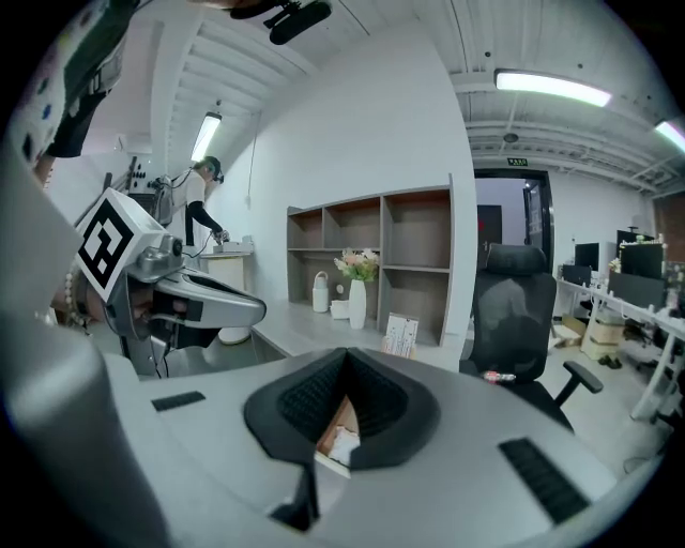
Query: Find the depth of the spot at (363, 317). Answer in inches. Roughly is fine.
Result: It's roughly 26 in from the lens.
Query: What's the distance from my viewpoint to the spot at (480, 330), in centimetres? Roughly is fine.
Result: Estimated at 65 cm.
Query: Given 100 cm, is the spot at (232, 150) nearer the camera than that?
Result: no
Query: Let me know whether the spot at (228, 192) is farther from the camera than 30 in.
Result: yes
